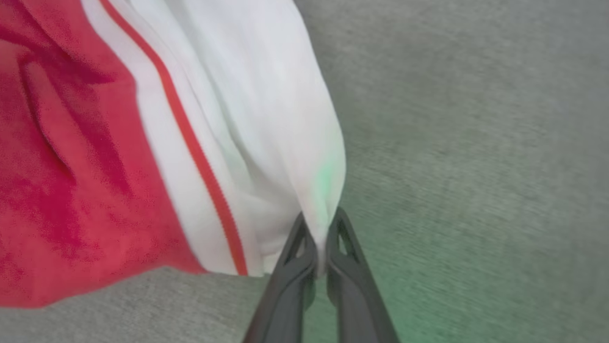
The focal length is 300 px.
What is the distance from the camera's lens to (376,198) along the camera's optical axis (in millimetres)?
152

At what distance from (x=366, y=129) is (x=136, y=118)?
108mm

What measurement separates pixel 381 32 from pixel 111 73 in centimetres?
13.9

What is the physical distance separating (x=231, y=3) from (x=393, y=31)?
9.1 centimetres

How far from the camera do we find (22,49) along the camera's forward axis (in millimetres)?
141

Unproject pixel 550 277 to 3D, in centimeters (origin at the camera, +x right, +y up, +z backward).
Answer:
(12.4, -5.3, -14.5)

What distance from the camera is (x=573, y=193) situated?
0.152 metres

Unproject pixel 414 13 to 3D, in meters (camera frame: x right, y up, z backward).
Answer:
(0.064, 0.092, -0.170)

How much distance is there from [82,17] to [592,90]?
0.274 m

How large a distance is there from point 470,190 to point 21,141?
8.26 inches

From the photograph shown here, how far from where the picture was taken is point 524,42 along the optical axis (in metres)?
0.167

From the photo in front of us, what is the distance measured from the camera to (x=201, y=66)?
0.431 ft

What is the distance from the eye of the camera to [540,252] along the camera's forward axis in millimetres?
147

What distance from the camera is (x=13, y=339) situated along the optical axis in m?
0.152

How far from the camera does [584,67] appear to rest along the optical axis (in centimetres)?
16.5

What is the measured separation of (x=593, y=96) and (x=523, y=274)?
0.113 meters

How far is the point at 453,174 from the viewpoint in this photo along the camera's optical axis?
153 mm

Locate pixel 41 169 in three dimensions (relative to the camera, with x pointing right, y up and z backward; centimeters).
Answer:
(-11.2, 0.1, -12.8)
